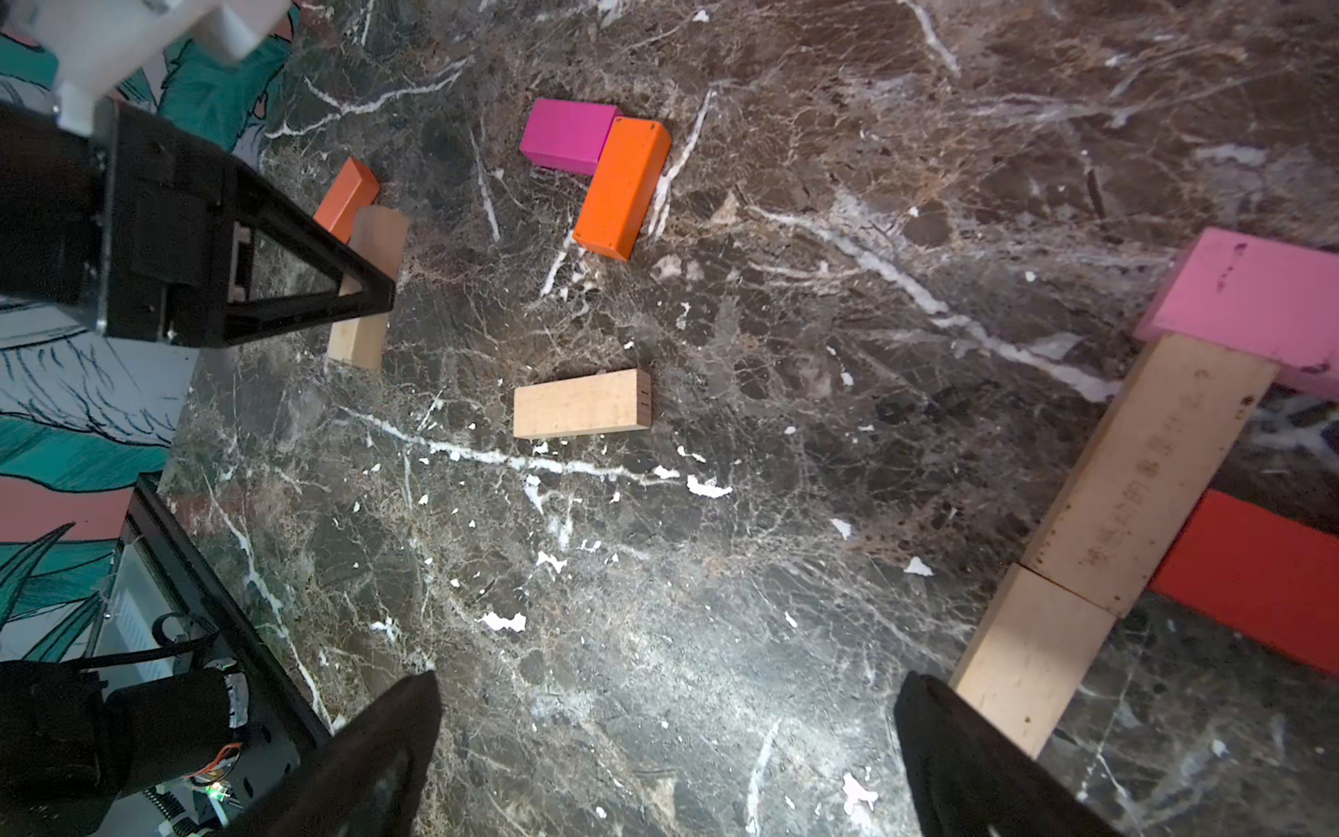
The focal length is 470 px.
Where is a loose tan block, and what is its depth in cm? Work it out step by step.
Position in the image: (581, 403)
Edges: (579, 377), (585, 434)
Span in pixels = √((585 - 579)² + (434 - 377)²) = 57 px
Real span ≈ 2.6 cm
Depth = focal length × real span / span in pixels = 470 × 2.6 / 57 = 21.4 cm
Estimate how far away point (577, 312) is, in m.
0.255
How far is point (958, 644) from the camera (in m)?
0.162
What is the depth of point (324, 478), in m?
0.347
